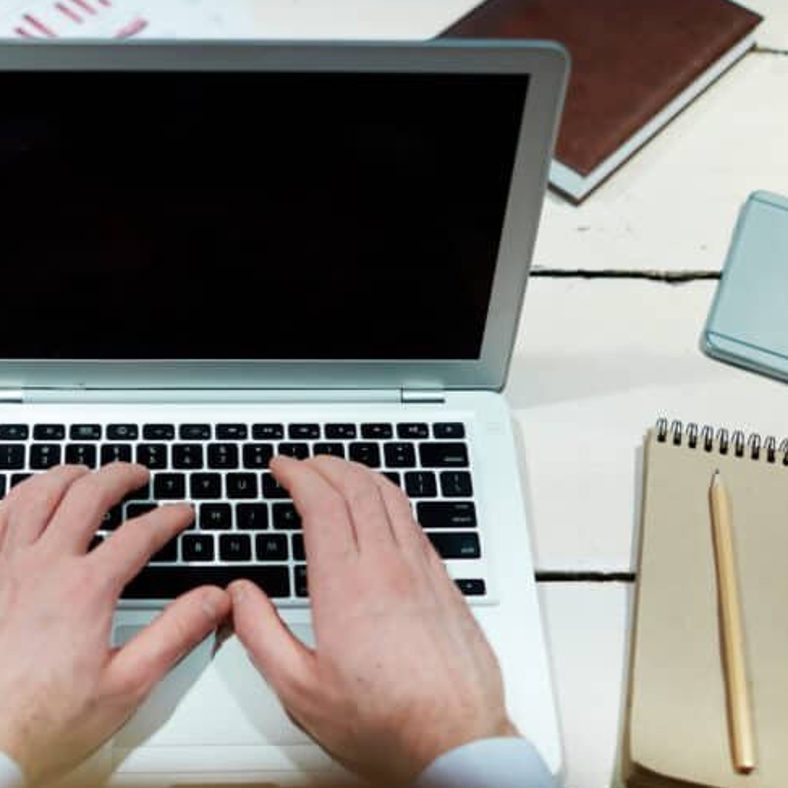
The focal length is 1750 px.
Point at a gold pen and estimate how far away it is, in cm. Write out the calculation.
Position in the image: (730, 631)
Edges: (717, 473), (743, 771)
Span in the image = √((743 - 717)² + (771 - 473)²) = 299 px
True span ≈ 14.8 cm
Distance from the camera = focal length · true span / span in the image = 1750 · 14.8 / 299 = 86.6 cm
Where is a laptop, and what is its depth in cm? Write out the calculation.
Position in the image: (220, 330)
Edges: (96, 46), (552, 767)
Span in the image = √((552 - 96)² + (767 - 46)²) = 853 px
True span ≈ 43.1 cm
Distance from the camera = focal length · true span / span in the image = 1750 · 43.1 / 853 = 88.4 cm
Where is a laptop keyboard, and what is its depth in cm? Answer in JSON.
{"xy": [222, 491], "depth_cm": 90.9}
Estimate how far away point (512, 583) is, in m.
0.894
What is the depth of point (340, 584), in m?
0.864
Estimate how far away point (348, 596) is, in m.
0.860
